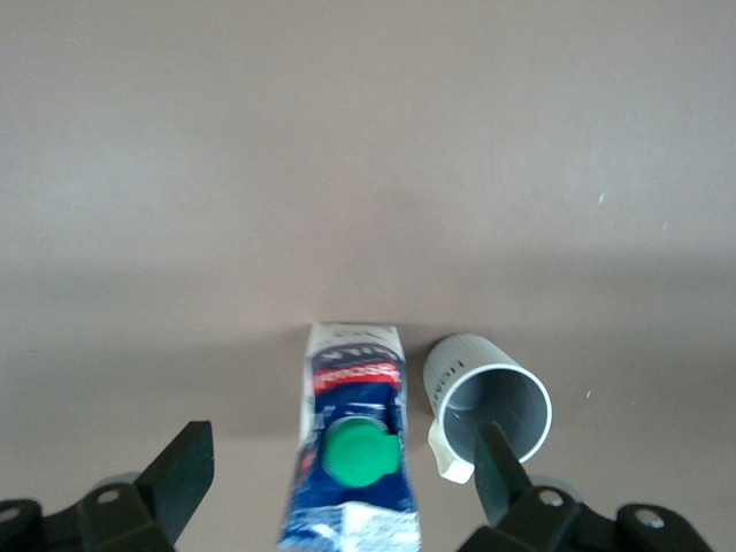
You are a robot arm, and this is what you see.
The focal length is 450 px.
Along the viewing direction, how far away is the spot at pixel 342,221 in m? A rough figure will do.
Answer: 0.39 meters
Along the viewing direction, how far away is the spot at pixel 119,192 in m? A rough figure will do.
Answer: 0.38 meters
Along the viewing direction, how far away is the spot at pixel 85,406 in m? A rough figure will do.
Answer: 0.40 meters
Along the viewing direction, how far away is the milk near 355,449 in m? A rough figure will do.
Answer: 0.21 meters
Along the viewing direction, how far away is the cup near 489,403 in m? A rough figure will do.
Answer: 0.40 meters
